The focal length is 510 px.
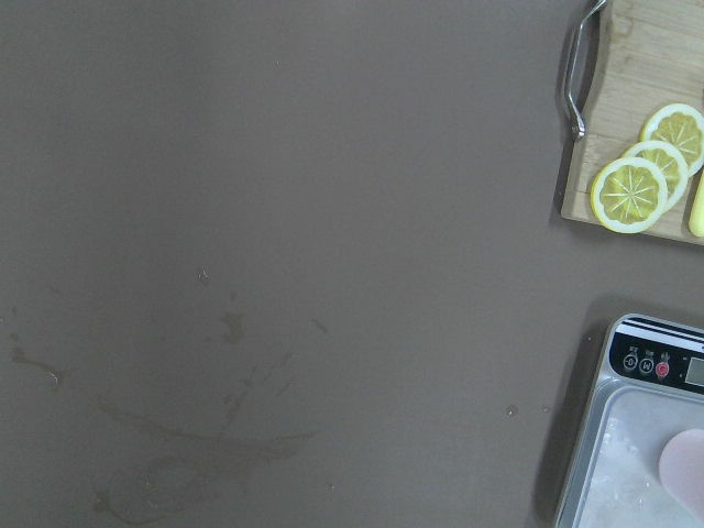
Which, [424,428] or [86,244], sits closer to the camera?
[86,244]

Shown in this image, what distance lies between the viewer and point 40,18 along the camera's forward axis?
34.2cm

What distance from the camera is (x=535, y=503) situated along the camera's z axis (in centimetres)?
42.6

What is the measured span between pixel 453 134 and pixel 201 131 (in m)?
0.185

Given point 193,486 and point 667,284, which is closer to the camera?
point 193,486

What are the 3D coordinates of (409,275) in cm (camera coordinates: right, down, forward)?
(4.4, 0.7, 39.4)

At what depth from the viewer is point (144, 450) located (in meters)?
0.379

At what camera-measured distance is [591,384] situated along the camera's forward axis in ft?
1.322

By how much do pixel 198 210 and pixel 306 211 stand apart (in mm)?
77

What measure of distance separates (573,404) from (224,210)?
1.047ft

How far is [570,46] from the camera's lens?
0.392 m

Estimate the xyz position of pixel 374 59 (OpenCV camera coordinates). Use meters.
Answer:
(0.016, -0.152, 0.375)

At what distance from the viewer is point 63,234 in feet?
1.173

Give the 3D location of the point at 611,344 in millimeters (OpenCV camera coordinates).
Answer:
(201, 61, 398)

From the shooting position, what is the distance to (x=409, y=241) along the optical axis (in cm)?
39.1

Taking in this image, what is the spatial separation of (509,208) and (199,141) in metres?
0.238

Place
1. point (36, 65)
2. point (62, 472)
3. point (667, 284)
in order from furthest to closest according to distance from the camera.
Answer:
point (667, 284)
point (62, 472)
point (36, 65)

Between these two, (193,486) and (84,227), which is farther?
(193,486)

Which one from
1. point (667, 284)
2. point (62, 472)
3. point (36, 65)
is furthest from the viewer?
point (667, 284)

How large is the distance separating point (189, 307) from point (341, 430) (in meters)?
0.149

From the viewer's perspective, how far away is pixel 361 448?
40.2 centimetres

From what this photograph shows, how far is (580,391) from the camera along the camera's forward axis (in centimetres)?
42.2

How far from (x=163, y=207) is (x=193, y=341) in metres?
0.100
